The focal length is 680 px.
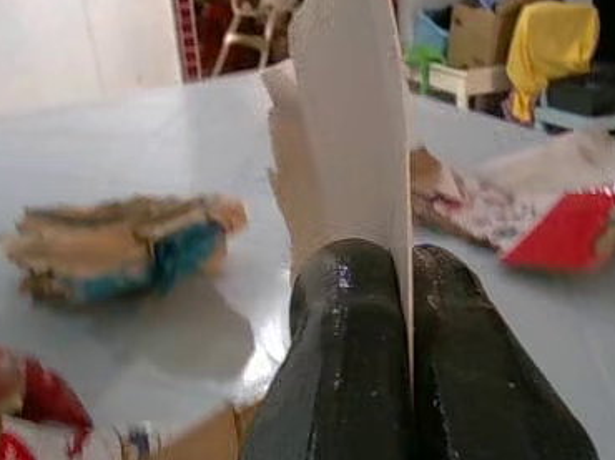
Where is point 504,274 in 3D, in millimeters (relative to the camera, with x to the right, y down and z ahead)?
(114, 26, 385)

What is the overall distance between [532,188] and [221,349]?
273 mm

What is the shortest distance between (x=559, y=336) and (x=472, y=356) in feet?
0.93

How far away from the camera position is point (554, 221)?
1.363ft

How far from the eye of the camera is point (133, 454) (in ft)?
0.80

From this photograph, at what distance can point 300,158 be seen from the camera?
146 millimetres

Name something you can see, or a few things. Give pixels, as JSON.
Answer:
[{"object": "paper strip", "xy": [351, 87]}]

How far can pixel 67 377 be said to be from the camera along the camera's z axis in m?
0.32

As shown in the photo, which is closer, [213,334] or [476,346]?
[476,346]

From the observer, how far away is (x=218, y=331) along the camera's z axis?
34.9cm

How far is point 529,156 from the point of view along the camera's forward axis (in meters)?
0.53

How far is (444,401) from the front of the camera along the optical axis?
0.06 m

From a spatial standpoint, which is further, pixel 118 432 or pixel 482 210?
pixel 482 210

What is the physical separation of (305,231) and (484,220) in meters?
0.31

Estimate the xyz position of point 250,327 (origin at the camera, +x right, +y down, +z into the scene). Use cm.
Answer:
(-2.9, 5.0, 35.0)

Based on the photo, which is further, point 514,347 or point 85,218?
point 85,218

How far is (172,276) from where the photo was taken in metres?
0.36
